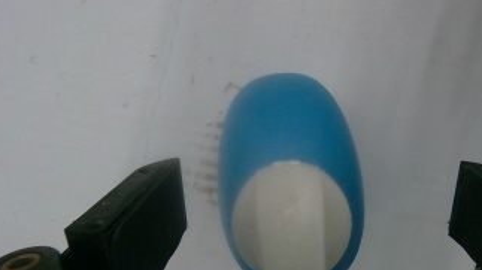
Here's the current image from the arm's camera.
(1) How far away from the viewer does the white cap located at 291,211 sit? (in inches)
Solution: 3.2 inches
(2) Estimate the white cap located at 291,211's real width, not how big it looks in the image. (in inches)
Solution: 1.2 inches
(3) distance from camera to the blue bottle located at 291,185? (in inches)
Solution: 3.4 inches
